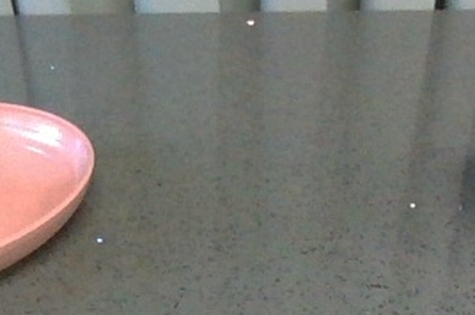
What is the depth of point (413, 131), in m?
0.474
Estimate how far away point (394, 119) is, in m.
0.481
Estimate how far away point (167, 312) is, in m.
0.306
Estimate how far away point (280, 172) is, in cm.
41.6
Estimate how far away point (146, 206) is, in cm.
38.2
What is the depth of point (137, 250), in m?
0.347
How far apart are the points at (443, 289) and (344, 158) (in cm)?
14.0
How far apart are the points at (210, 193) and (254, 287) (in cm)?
9.5
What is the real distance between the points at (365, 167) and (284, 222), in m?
0.083
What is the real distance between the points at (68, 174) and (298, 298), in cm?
15.8
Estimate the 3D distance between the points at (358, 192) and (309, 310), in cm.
11.4
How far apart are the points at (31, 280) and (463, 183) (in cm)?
24.9
